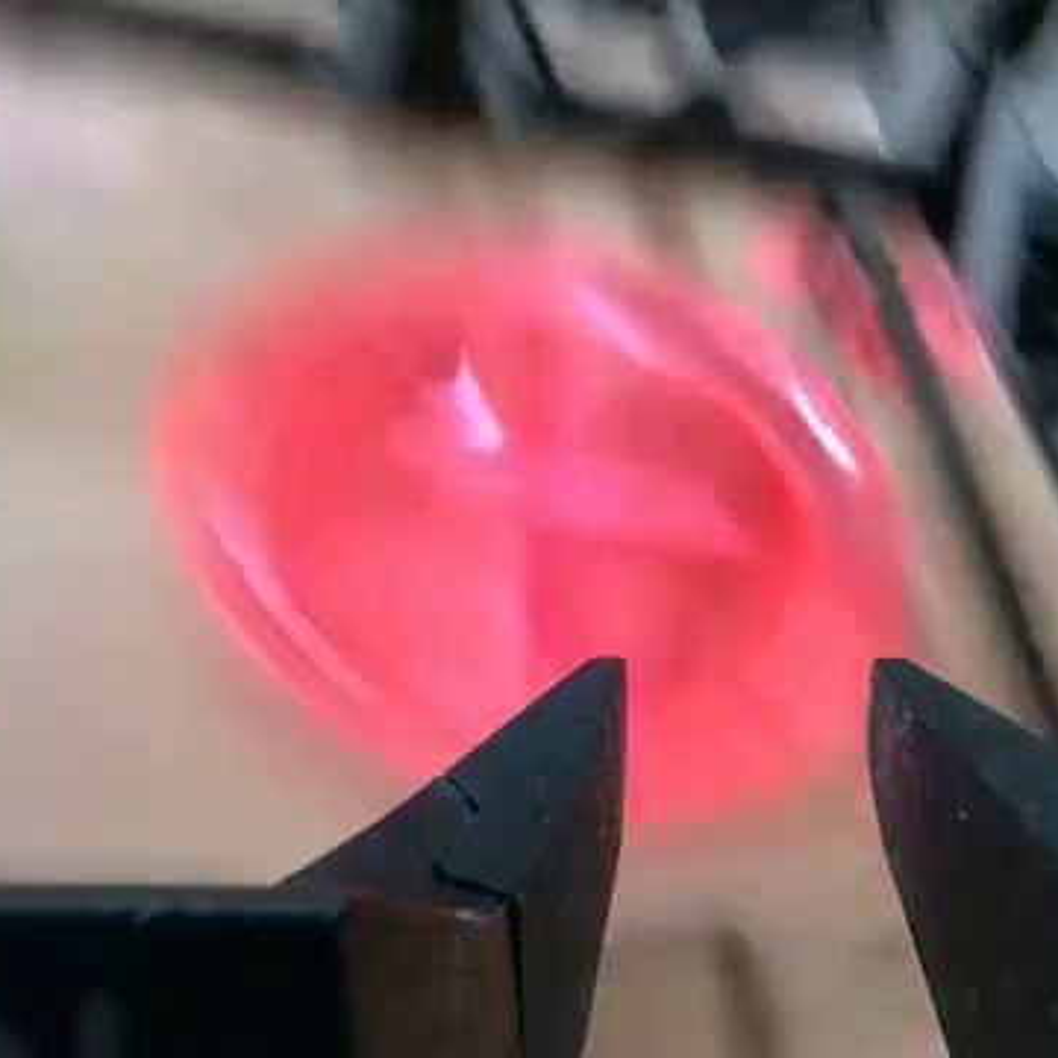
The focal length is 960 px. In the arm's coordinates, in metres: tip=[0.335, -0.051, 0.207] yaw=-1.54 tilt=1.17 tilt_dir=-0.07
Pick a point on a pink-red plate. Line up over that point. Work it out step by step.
Pink-red plate: at (521, 504)
Going straight down, the gripper lands at: (636, 963)
Gap right in the picture ~ -0.032 m
Gap up in the picture ~ 0.102 m
Picture right, in the arm's axes = (cos(yaw), sin(yaw)) = (cos(-1.54), sin(-1.54)) = (0.031, -1.000)
Picture up, in the arm's axes = (-sin(yaw), cos(yaw)) = (1.000, 0.031)
Move = gap right * picture right + gap up * picture up = -0.032 * (0.031, -1.000) + 0.102 * (1.000, 0.031) = (0.101, 0.035) m
New position = tip + move = (0.335, -0.051) + (0.101, 0.035) = (0.436, -0.016) m
Distance to move = sqrt(0.101**2 + 0.035**2) = 0.107 m
Lined up before moving (within 0.02 m)? 0.107 >= 0.02, so no
